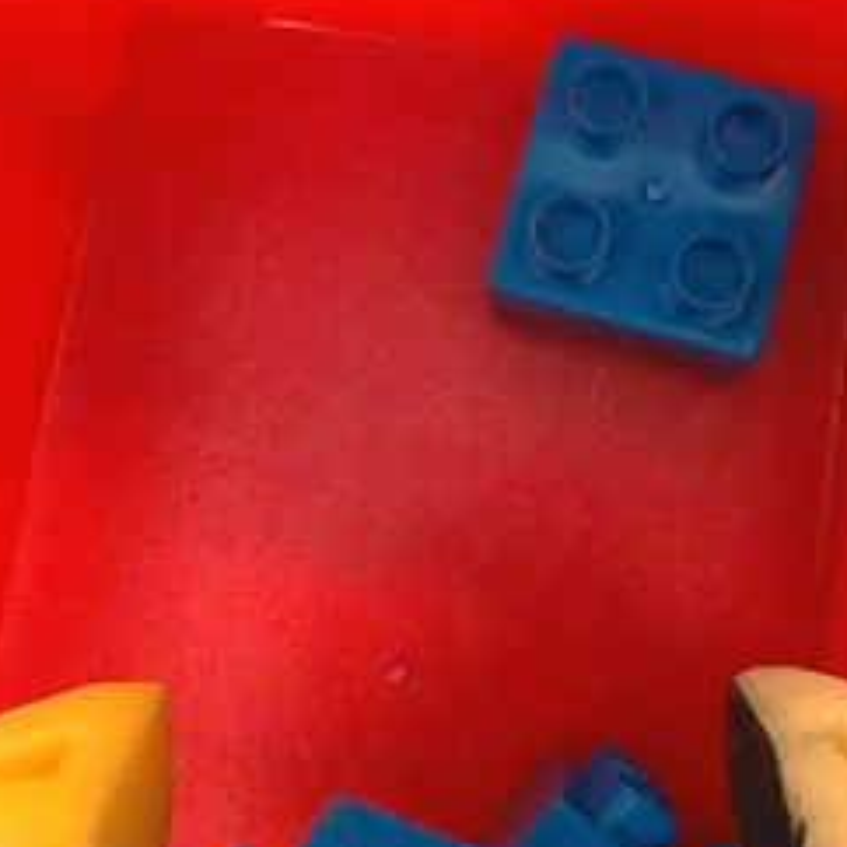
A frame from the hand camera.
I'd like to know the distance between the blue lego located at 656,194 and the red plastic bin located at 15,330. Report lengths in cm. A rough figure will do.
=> About 7 centimeters
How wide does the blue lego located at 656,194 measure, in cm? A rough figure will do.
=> About 3 centimeters
